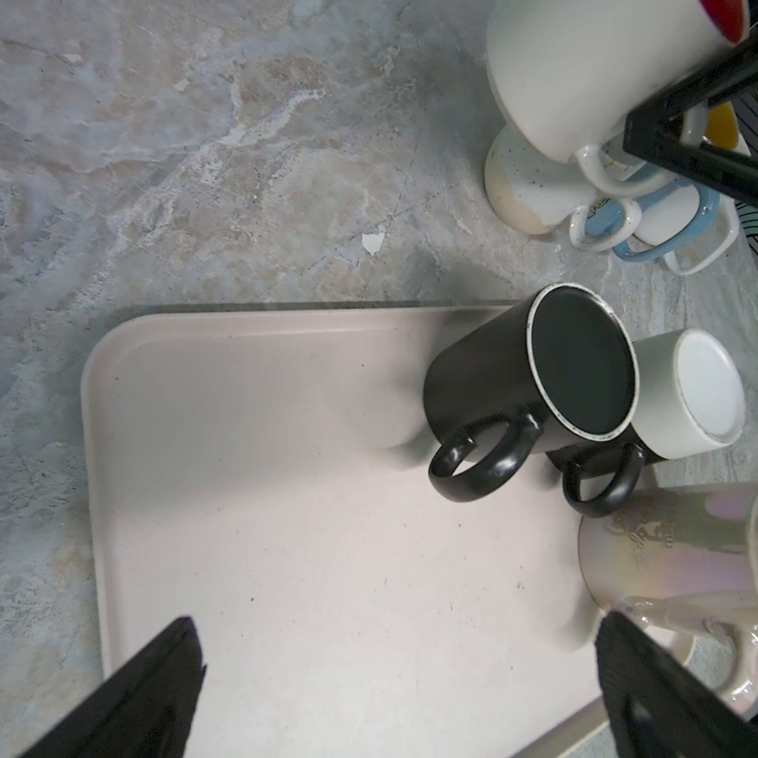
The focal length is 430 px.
Which half of the photo could be discarded by mistake without losing the black mug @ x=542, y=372, right or left?

left

Would a gripper entering from the left border of the photo reach the black mug sooner than one entering from the right border?

no

